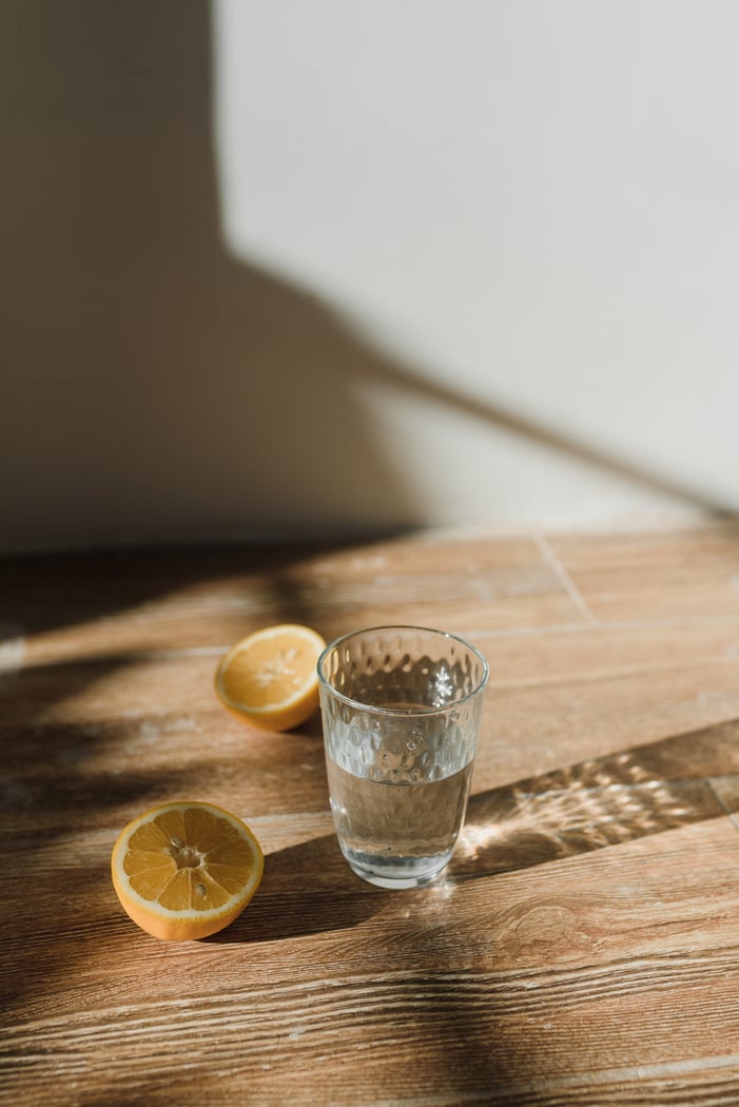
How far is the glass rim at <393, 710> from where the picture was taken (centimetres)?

I'd estimate 71.7cm.

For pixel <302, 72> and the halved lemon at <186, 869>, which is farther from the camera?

Pixel <302, 72> is further away.

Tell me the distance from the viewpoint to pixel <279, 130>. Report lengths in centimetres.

That's 96.4cm.

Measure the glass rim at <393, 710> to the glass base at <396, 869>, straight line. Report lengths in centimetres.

About 8.0cm apart.

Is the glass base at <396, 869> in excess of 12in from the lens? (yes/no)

Yes.

